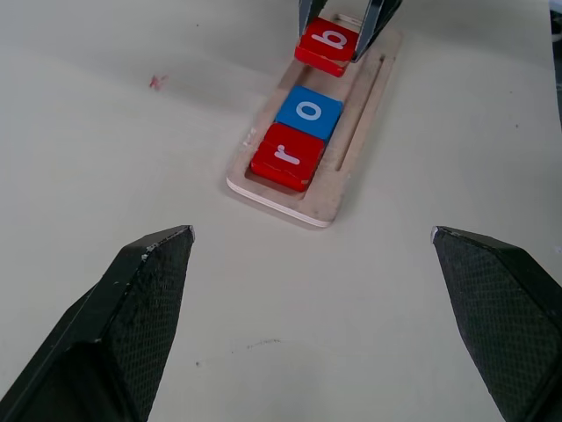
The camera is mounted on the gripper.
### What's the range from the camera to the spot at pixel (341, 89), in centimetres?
21.4 cm

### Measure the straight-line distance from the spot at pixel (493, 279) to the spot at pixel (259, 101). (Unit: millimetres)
166 mm

